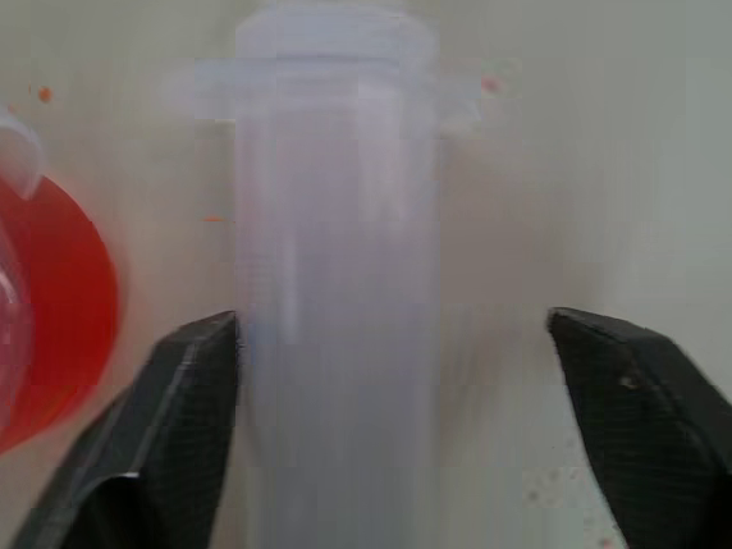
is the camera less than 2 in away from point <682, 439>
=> nope
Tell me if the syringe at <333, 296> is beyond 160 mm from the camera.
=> nope
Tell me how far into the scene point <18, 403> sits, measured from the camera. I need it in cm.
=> 8.5
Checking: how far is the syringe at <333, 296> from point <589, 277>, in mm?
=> 54
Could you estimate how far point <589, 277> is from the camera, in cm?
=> 10.5
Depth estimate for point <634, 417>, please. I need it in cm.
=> 7.3
